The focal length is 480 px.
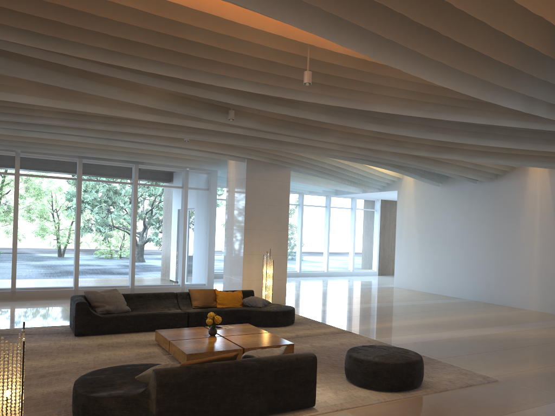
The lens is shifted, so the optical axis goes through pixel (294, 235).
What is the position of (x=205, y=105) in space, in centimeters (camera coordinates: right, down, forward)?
(-129, -189, 696)

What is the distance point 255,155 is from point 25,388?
7.09 m

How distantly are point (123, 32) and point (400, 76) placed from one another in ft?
10.8

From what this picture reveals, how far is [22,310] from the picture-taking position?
399 inches

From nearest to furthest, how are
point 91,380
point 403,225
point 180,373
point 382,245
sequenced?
point 180,373 → point 91,380 → point 403,225 → point 382,245

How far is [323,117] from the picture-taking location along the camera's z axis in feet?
23.4

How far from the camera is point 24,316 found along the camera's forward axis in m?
9.48

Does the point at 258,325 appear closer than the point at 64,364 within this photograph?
No

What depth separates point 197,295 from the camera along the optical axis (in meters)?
9.34

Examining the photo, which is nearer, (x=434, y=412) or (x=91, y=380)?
(x=91, y=380)

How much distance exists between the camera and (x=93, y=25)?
4502 mm

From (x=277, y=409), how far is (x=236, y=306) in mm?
4856

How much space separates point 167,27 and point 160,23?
81 millimetres

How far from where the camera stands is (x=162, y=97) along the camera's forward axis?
649cm

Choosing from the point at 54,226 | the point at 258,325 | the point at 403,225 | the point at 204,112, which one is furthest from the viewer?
the point at 403,225

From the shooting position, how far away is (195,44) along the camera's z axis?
5.07m

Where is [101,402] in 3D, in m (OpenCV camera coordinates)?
(-1.71, 1.48, 4.26)

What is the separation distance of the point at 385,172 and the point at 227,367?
40.7 ft

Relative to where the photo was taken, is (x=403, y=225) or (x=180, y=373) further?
(x=403, y=225)

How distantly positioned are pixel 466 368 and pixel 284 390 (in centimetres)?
328

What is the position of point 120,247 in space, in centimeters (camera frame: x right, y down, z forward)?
(-466, 32, 1287)

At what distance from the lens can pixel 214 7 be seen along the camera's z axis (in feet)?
15.2

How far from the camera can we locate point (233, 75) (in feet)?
17.9
